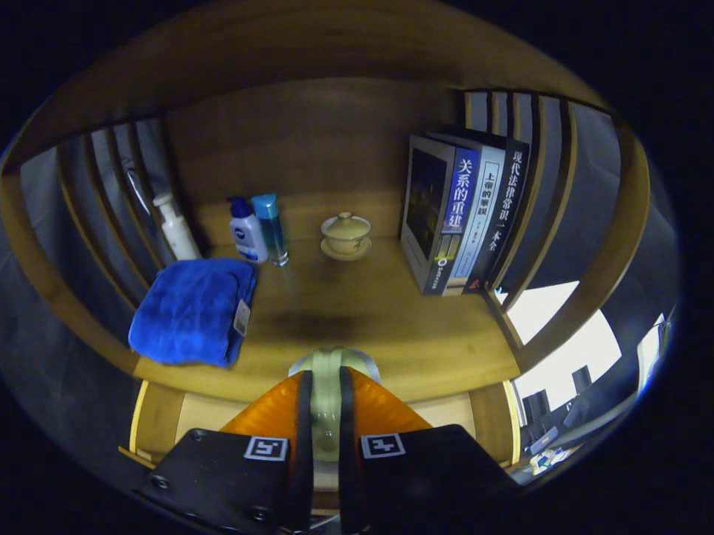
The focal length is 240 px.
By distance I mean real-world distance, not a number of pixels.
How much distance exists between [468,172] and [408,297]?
226 millimetres

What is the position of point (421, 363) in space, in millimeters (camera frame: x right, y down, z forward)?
(84, 135, 275)

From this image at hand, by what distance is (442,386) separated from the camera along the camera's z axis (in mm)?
248

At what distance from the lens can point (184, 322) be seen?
240 millimetres

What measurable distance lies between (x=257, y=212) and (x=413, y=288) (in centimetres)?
28.5

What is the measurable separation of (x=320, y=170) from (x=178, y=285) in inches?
12.78

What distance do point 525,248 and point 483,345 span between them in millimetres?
159

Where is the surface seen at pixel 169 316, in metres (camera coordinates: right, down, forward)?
(-0.248, 0.073, 0.248)

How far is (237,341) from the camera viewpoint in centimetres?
27.6

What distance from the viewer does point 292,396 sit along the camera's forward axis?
0.313 ft

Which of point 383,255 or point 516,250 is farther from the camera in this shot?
point 383,255

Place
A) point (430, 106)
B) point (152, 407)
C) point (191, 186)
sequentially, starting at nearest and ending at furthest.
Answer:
point (152, 407) → point (430, 106) → point (191, 186)

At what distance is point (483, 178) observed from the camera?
0.237m

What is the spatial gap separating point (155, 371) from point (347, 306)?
0.316 metres

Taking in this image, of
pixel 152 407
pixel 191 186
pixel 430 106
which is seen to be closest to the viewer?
pixel 152 407

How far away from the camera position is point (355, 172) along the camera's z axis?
1.357 ft

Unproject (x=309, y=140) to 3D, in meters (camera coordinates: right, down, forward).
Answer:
(-0.073, -0.253, 0.362)

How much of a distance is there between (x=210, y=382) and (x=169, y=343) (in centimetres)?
7.7

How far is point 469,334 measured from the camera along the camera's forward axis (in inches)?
12.12

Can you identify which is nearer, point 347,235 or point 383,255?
point 347,235

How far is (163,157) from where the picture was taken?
294mm

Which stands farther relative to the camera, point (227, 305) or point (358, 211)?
point (358, 211)

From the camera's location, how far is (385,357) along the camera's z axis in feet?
0.929
